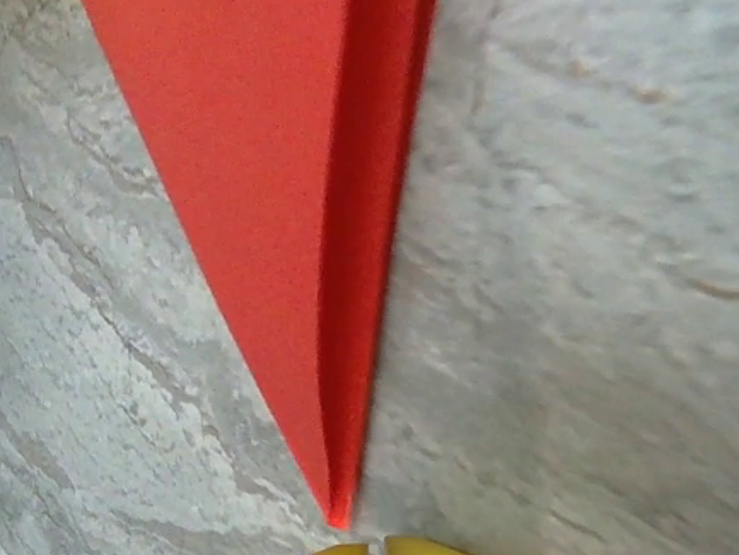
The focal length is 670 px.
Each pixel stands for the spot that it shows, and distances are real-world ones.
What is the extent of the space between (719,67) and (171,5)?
0.077 meters

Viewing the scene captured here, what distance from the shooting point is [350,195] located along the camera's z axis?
0.289 ft

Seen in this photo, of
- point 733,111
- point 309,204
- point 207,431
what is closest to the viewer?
point 733,111

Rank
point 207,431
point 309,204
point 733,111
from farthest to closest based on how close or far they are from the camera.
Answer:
point 207,431 > point 309,204 > point 733,111

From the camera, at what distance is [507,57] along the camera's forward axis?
75 millimetres

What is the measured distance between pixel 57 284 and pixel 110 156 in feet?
0.114

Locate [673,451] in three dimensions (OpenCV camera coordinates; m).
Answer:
(0.033, 0.019, 0.070)

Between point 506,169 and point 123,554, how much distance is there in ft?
0.390

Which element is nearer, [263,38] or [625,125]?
[625,125]

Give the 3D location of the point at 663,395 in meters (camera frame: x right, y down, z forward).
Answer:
(0.031, 0.013, 0.070)

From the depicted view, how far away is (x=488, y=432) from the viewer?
0.274 feet

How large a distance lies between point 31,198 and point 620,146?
4.69 inches

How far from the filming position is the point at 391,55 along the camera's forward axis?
3.21 inches

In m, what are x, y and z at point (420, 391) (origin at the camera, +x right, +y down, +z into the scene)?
(0.007, 0.015, 0.089)

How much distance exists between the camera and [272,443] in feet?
0.353

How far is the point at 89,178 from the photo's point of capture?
0.126 m

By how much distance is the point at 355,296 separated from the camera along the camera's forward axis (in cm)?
9.0

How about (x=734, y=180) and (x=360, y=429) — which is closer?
(x=734, y=180)

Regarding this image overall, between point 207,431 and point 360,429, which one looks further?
point 207,431

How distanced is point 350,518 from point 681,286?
59mm

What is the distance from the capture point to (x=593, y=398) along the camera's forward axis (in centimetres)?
7.5

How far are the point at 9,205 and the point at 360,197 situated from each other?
0.319ft

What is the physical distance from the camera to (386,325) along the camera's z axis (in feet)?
0.297
